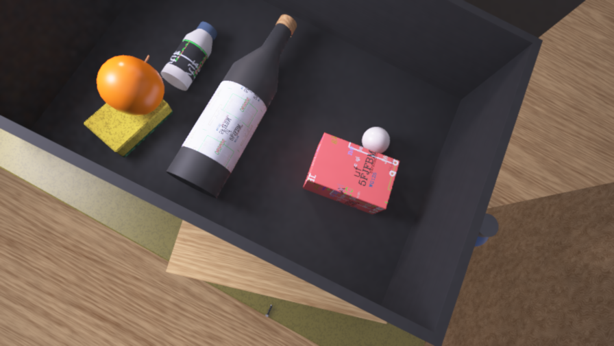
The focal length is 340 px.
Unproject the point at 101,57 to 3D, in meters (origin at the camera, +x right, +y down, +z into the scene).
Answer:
(-0.325, -0.183, 0.543)

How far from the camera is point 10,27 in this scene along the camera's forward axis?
408 mm

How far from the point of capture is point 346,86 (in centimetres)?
58.2

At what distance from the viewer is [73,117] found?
1.692 feet

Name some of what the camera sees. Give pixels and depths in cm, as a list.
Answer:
- box (351, 174): 48.0 cm
- bottle (190, 56): 51.6 cm
- ball (376, 139): 52.1 cm
- sponge (126, 126): 49.0 cm

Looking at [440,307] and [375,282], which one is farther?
[375,282]

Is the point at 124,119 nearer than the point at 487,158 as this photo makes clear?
No

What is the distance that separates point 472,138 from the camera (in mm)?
479

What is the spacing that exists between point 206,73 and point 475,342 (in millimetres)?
869

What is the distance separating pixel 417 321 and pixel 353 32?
44.4cm

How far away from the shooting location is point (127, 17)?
563mm

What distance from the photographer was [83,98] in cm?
52.4

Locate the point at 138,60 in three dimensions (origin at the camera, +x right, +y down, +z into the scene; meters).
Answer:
(-0.220, -0.147, 0.447)

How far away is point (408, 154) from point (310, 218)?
19.5cm

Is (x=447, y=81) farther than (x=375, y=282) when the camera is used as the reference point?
Yes

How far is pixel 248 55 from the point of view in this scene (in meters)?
0.506

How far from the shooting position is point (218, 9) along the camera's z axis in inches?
23.11

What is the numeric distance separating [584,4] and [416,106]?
1686 mm
